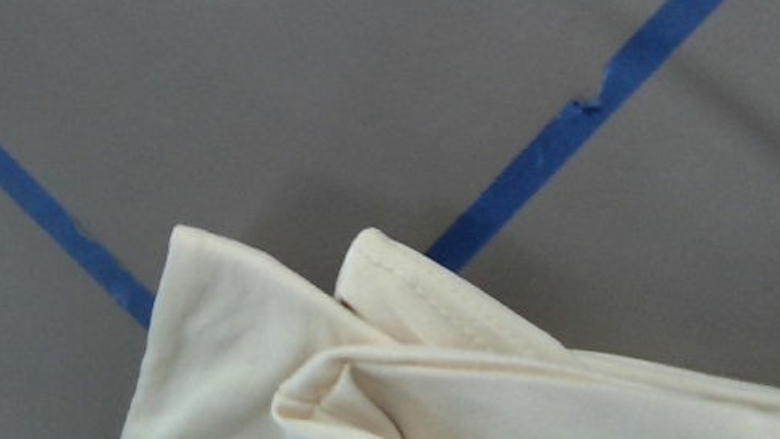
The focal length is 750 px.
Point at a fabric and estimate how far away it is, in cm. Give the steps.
Position in the image: (393, 407)
Endpoints: (139, 381), (737, 381)
Size in the image = 737 - 139 = 598 px
Physical size ~ 15.2 cm
Depth = focal length * physical size / size in the image = 750 * 15.2 / 598 = 19.1 cm
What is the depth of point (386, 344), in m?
0.18
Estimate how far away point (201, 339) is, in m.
0.20
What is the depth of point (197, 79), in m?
0.22
